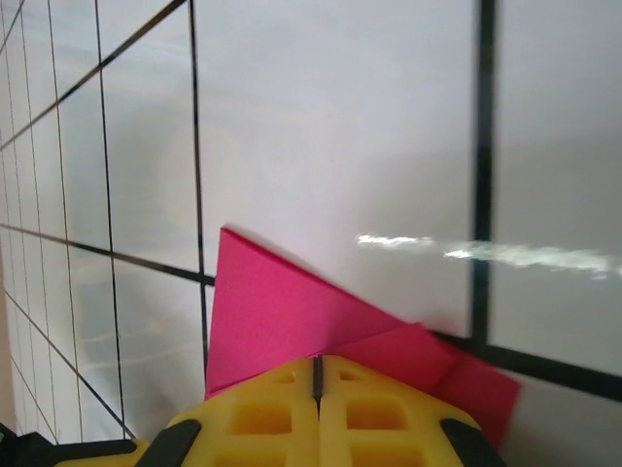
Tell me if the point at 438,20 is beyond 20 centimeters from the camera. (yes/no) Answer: No
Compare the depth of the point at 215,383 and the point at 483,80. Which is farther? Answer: The point at 215,383
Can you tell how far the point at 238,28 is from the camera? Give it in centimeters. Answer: About 11.3 centimeters
